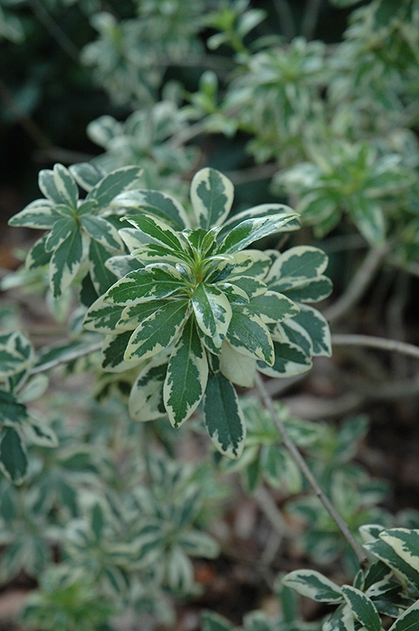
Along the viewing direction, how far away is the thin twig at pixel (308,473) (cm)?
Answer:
26.7
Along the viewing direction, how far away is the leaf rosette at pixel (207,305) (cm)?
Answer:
22.8
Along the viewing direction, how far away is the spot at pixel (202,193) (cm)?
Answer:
27.1
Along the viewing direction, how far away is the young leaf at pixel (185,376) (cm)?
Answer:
24.0
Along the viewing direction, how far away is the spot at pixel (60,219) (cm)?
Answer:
26.7
